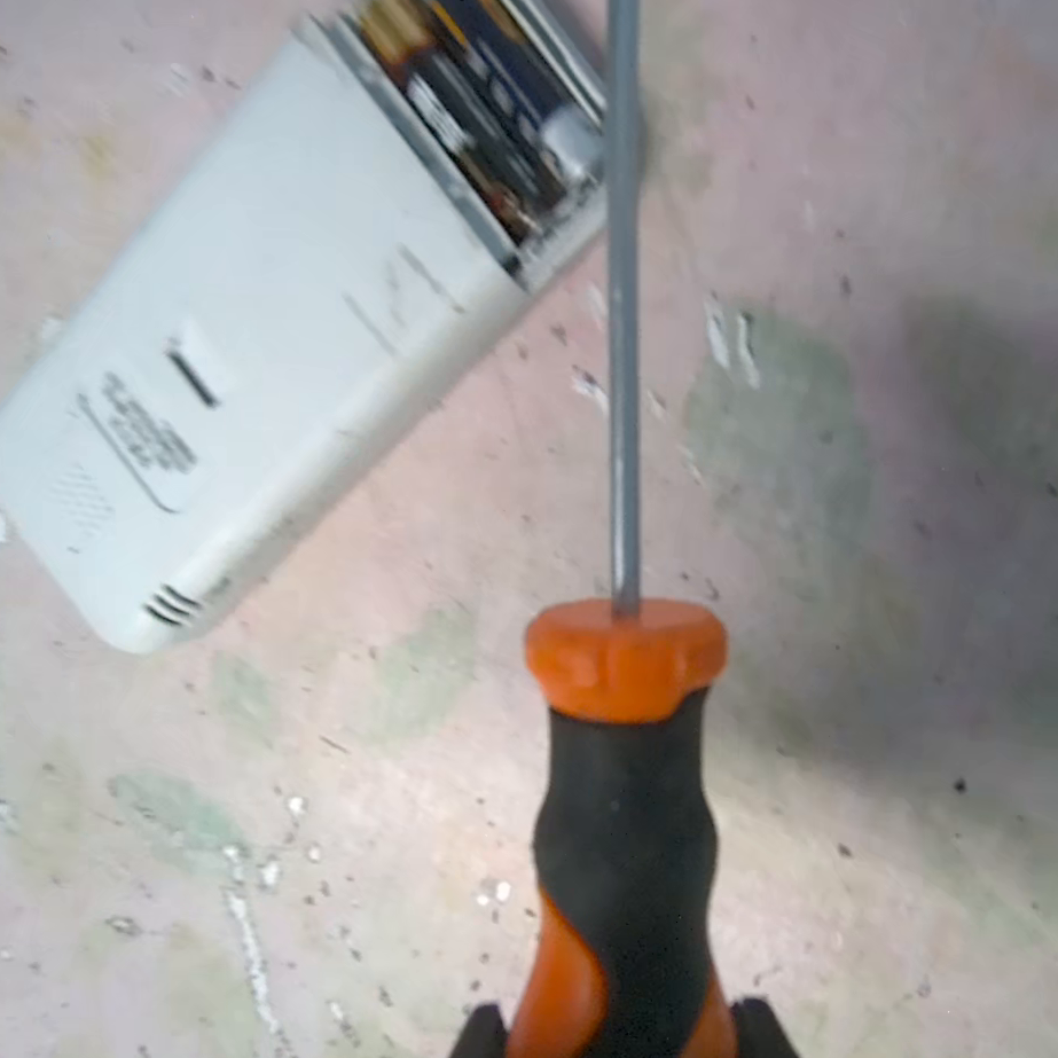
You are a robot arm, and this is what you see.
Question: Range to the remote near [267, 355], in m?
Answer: Approximately 0.139 m.

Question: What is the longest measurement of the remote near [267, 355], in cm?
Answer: close to 13.5 cm

